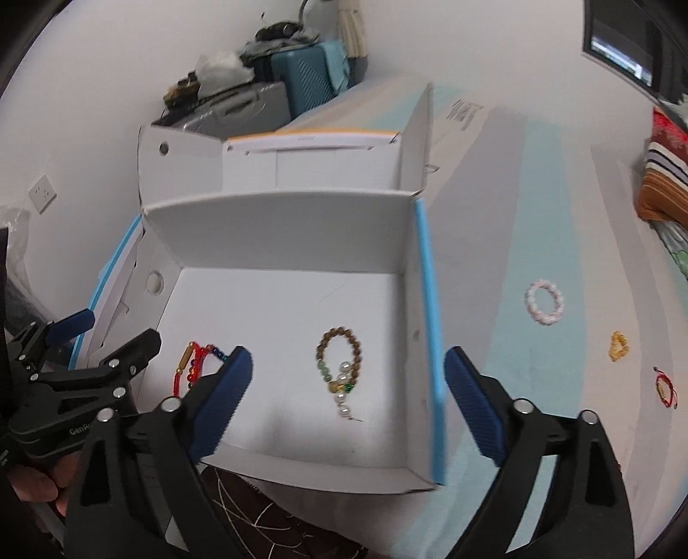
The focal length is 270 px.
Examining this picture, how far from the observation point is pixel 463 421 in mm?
216

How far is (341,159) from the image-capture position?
430mm

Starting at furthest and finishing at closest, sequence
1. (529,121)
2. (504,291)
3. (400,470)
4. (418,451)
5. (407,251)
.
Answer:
(529,121) → (504,291) → (407,251) → (400,470) → (418,451)

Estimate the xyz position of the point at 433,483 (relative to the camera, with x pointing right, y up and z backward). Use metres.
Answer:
(0.043, -0.107, -0.104)

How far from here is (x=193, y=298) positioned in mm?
315

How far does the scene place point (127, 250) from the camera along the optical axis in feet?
0.76

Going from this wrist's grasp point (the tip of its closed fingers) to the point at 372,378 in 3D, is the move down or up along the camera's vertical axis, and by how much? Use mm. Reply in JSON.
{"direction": "down", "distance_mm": 60}

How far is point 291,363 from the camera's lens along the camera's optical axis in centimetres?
26.1

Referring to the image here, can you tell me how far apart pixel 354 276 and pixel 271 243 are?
10.8 centimetres

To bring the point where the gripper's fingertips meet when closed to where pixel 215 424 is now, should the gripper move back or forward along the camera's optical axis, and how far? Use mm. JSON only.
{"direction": "back", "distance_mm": 58}

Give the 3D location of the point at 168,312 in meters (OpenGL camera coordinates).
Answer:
(-0.253, -0.044, -0.303)

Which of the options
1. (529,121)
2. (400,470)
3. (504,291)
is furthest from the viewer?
(529,121)

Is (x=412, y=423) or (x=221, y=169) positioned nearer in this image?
(x=412, y=423)

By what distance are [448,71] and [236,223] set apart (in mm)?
1129

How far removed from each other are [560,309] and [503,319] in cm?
10.0

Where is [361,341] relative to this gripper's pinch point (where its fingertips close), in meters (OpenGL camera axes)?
(0.010, -0.027, -0.143)

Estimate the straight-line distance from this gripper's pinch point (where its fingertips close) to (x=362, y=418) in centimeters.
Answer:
13.5

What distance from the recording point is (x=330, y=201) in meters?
0.24

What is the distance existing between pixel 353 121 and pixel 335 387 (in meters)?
0.74

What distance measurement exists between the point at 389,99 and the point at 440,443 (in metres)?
1.02

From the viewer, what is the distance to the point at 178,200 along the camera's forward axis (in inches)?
9.78

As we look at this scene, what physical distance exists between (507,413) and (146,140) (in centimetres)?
42.8

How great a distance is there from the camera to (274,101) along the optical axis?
0.72 metres

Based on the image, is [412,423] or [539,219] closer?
[412,423]

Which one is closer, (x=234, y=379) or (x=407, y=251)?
(x=234, y=379)

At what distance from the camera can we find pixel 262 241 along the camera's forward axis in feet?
0.95

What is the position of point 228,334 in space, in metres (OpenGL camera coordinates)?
(-0.144, -0.063, -0.283)
